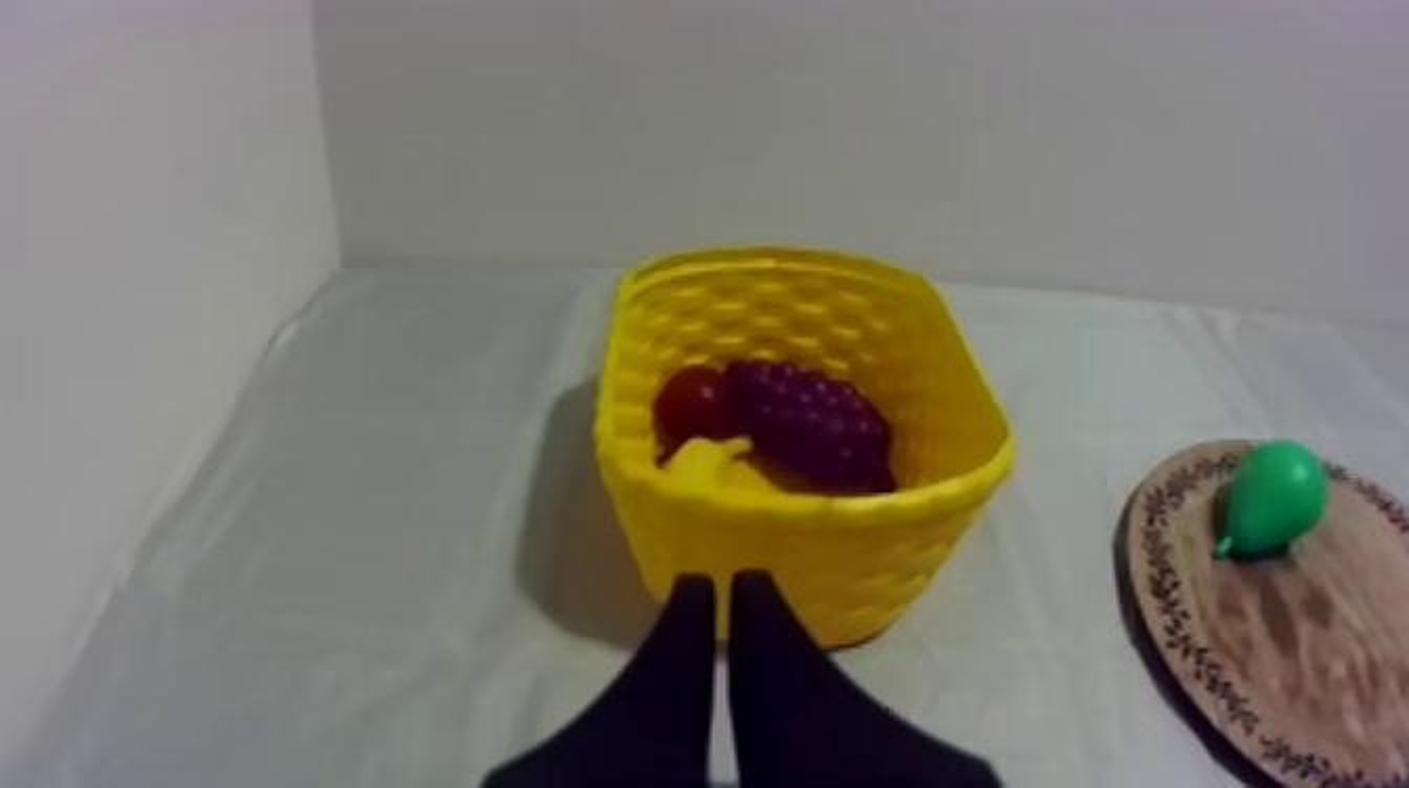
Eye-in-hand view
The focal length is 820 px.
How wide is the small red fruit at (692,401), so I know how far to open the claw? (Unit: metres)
Approx. 0.046 meters.
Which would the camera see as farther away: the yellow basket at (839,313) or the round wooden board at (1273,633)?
The yellow basket.
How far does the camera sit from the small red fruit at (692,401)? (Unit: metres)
Approx. 0.483 meters.
